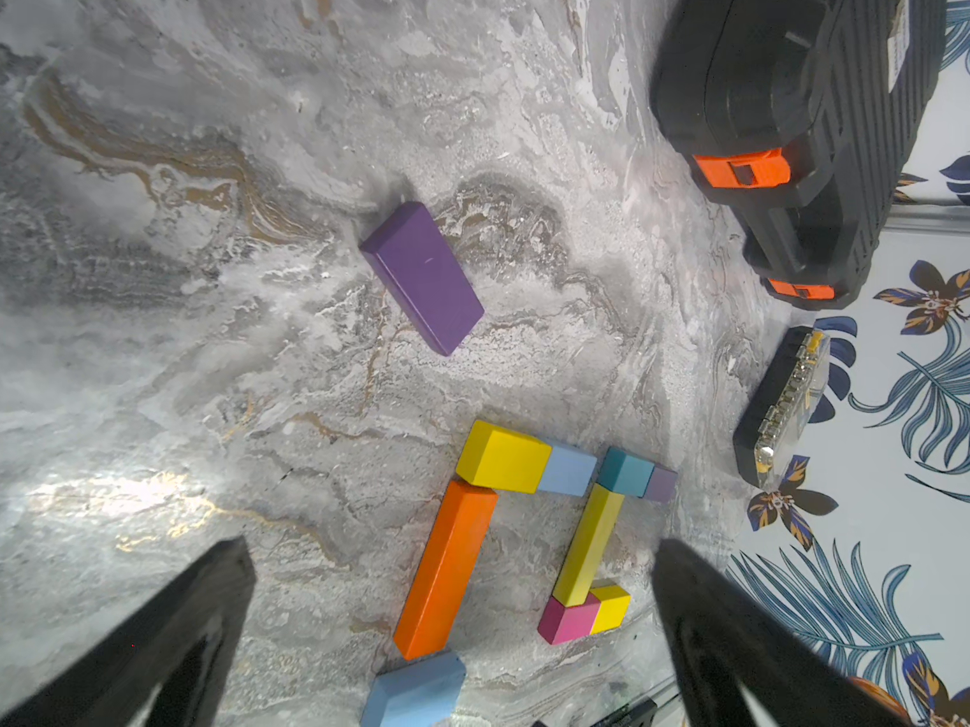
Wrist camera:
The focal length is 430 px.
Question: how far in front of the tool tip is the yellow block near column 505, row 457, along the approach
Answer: 11.9 cm

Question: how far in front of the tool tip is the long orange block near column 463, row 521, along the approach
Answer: 9.8 cm

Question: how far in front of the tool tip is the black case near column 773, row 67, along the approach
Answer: 18.5 cm

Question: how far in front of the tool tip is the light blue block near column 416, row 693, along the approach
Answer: 6.5 cm

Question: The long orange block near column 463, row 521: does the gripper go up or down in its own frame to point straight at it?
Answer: Down

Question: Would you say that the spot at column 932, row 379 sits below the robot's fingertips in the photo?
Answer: No

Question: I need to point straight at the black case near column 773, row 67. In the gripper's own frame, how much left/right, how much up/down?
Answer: Right by 16.3 cm, up by 10.0 cm

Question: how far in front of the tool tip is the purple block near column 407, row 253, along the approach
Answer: 10.2 cm

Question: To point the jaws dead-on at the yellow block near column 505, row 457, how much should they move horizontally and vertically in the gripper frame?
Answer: Right by 3.0 cm, down by 8.1 cm

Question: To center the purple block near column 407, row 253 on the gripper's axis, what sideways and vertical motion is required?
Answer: Left by 1.7 cm, up by 3.5 cm

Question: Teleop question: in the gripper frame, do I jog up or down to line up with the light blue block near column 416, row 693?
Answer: Down

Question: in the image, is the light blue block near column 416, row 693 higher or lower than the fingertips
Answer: Lower

